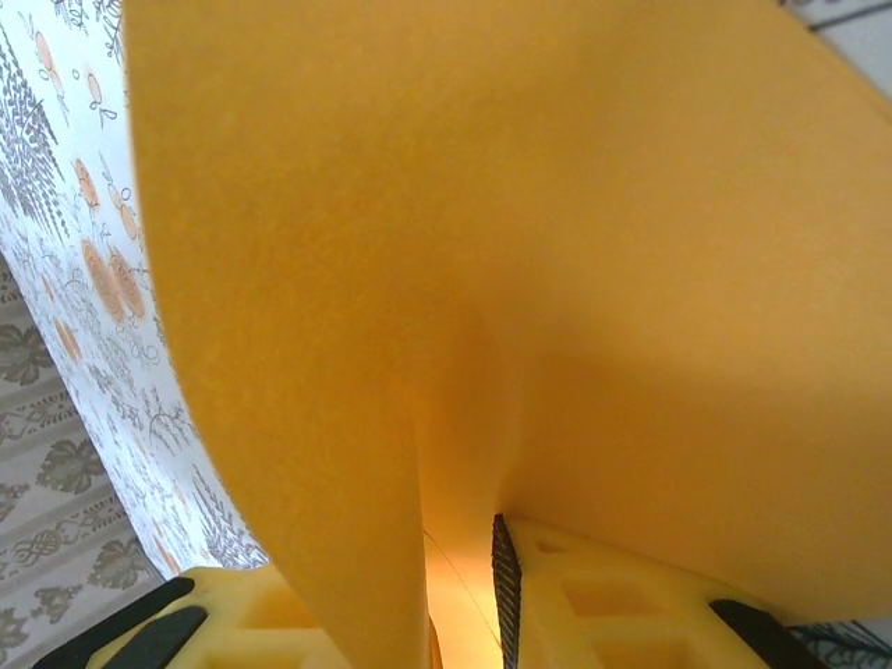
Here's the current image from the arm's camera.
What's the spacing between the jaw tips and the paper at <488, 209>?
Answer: 5.7 cm
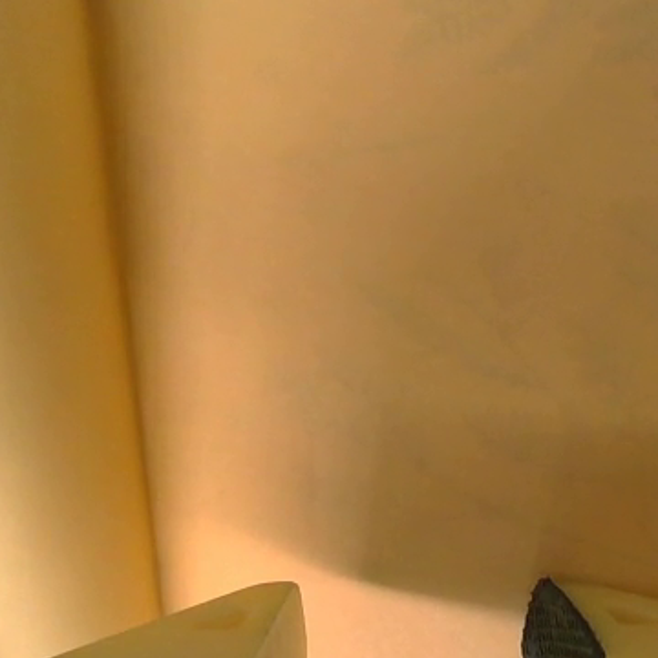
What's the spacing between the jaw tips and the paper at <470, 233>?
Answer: 4.9 cm
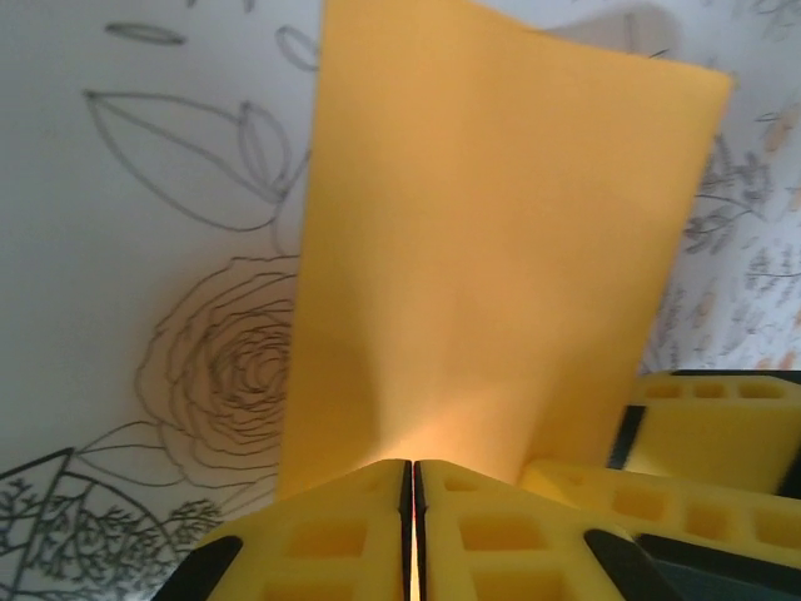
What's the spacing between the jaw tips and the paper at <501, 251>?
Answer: 4.8 cm
